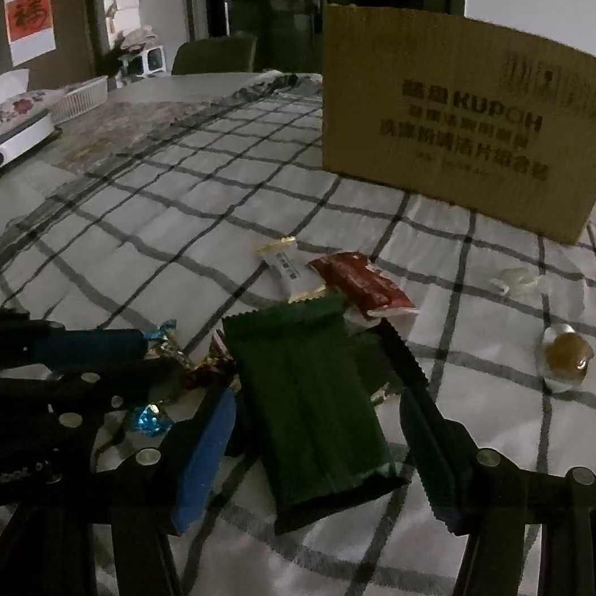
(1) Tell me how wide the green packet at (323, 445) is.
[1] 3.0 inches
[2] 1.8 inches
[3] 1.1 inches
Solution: 2
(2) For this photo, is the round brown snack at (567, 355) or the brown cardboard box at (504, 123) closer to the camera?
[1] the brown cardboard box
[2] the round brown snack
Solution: 2
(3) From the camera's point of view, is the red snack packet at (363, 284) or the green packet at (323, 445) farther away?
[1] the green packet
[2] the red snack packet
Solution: 2
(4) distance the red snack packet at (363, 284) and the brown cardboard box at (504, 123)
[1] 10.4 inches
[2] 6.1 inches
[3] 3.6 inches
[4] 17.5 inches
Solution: 2
